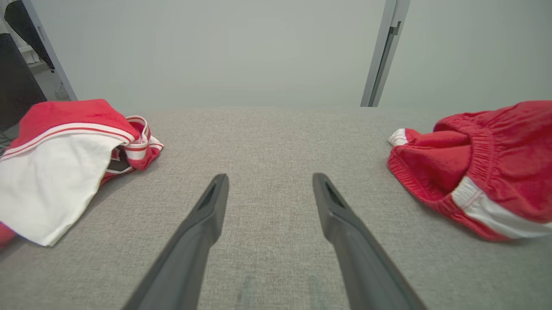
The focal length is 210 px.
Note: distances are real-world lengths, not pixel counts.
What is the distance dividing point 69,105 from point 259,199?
0.834 ft

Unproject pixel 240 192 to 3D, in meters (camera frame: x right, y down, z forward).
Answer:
(-0.038, 0.030, 0.219)

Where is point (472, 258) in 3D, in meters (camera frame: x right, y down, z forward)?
(0.160, 0.078, 0.164)

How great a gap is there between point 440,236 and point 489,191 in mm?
55

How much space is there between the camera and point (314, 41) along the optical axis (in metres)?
0.608

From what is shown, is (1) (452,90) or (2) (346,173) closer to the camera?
(2) (346,173)

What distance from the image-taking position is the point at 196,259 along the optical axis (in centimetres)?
6.8

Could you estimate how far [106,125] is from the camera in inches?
8.74

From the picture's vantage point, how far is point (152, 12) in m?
0.552

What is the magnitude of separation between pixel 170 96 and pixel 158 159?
0.522m

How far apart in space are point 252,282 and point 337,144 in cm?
20.4

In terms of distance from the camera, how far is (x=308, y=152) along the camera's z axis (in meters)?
0.275

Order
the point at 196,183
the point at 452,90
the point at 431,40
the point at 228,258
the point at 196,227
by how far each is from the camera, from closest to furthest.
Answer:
the point at 196,227 < the point at 228,258 < the point at 196,183 < the point at 431,40 < the point at 452,90

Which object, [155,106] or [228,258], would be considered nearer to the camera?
[228,258]

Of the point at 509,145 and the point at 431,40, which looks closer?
the point at 509,145

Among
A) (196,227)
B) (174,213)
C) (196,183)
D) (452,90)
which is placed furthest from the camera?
(452,90)

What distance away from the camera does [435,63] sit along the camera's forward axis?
0.640 m

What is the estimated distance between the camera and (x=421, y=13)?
0.562 m

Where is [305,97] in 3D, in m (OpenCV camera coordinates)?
(0.096, -0.224, 0.707)

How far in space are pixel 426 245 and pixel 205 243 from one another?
0.185 meters

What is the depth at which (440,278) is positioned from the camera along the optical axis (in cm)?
15.4

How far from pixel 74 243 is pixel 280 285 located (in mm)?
183

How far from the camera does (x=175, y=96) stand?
695 millimetres
